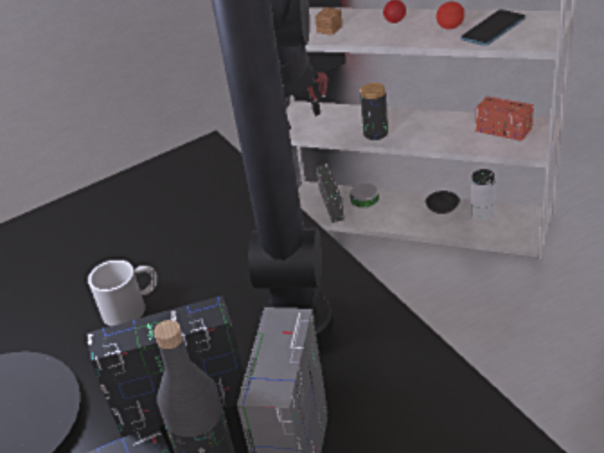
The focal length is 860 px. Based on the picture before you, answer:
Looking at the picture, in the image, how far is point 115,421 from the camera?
1.206 meters

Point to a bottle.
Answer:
[195, 423]

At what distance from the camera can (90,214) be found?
1.683 m

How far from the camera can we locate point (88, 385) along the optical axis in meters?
1.318

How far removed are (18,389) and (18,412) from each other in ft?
0.167

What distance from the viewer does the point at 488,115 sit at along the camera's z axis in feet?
7.494

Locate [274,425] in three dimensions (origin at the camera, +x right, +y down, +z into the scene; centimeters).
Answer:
(-3.3, 23.3, 99.3)

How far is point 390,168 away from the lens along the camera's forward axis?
2.788 m

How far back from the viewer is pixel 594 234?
2.432m

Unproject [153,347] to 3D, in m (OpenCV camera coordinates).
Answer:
(-0.202, 0.165, 1.143)

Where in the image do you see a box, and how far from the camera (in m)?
[284, 408], 0.970 m

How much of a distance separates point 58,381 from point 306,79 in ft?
2.005

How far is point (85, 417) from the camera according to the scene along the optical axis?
1265 millimetres

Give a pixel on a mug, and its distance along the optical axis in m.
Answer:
[123, 297], 1.383 m

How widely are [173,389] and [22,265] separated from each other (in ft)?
2.320

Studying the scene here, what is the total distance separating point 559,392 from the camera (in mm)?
2020
